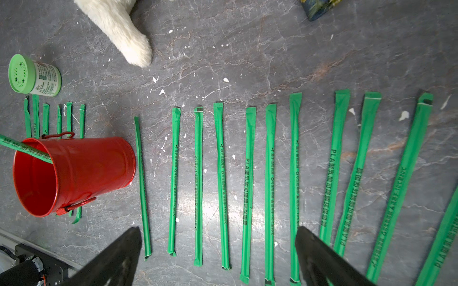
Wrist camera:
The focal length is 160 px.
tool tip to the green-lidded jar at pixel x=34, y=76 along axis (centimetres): 25.9
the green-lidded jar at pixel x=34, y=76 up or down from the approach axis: up
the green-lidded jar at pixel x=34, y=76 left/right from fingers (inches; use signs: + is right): -14.0
